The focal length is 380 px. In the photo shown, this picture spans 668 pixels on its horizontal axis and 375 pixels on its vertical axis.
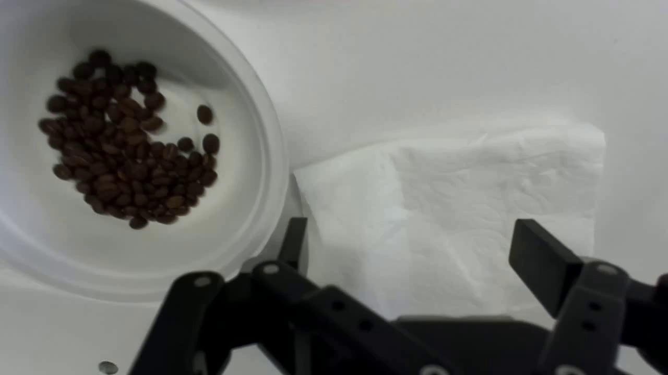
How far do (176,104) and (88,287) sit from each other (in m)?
0.107

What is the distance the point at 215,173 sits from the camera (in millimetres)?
229

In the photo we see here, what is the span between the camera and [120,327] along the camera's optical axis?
0.271 meters

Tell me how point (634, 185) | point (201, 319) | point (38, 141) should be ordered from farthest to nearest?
1. point (634, 185)
2. point (38, 141)
3. point (201, 319)

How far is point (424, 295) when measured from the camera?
11.10 inches

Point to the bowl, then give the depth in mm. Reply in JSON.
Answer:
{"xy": [251, 155], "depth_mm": 214}

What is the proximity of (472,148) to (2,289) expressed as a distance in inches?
12.48

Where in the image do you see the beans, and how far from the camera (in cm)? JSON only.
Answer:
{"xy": [138, 171], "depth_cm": 21.8}

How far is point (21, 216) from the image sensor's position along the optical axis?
0.634ft

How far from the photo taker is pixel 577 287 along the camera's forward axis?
101 millimetres

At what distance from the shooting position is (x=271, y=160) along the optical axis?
0.585 ft

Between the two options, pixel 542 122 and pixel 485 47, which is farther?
pixel 542 122

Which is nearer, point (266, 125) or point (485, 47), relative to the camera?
point (266, 125)

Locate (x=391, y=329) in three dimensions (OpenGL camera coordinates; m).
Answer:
(0.012, -0.030, -0.083)

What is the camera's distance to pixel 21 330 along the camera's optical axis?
26.5 centimetres

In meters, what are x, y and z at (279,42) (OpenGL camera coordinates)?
(-0.030, 0.079, -0.206)

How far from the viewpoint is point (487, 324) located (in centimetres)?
9.5

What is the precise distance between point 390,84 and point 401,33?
0.027 metres

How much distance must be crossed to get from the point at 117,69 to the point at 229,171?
0.078 meters
